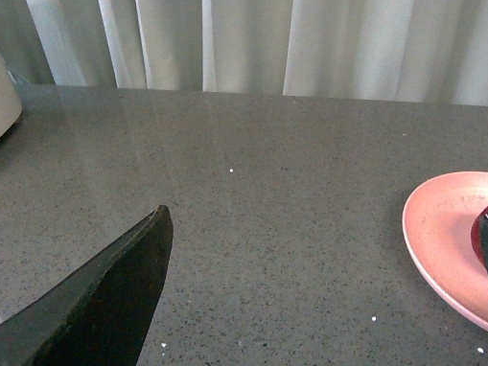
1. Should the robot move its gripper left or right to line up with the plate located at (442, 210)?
right
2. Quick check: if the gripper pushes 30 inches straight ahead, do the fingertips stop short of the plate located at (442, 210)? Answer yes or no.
No.
